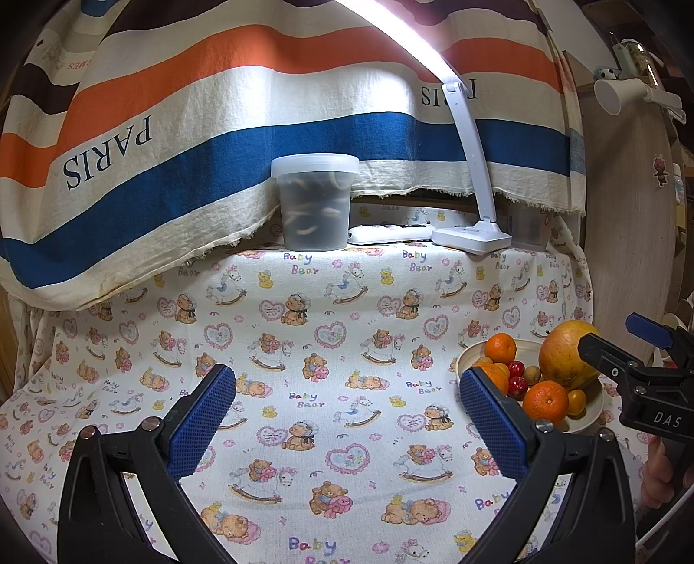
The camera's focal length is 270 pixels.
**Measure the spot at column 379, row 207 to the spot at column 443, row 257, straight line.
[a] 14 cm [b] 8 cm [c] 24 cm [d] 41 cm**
a

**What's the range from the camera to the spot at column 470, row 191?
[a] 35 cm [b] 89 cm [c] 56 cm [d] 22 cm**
a

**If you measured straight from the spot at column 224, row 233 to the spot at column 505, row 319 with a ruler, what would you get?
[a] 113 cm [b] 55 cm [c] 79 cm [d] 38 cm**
d

